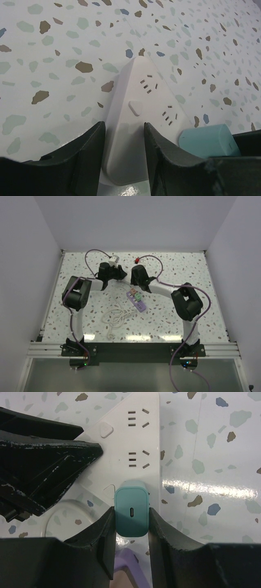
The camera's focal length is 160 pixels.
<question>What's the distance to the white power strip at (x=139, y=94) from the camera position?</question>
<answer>Roughly 16.1 cm from the viewpoint.</answer>
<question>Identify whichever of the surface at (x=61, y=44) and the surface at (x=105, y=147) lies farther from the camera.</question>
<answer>The farther one is the surface at (x=61, y=44).</answer>
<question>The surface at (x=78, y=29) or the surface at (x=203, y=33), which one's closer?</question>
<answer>The surface at (x=78, y=29) sits closer.</answer>
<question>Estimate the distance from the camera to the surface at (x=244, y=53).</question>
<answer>About 36.8 cm.</answer>
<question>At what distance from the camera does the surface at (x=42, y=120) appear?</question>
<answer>16.2 cm, roughly.</answer>
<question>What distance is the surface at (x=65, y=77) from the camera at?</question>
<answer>The depth is 18.5 cm.</answer>
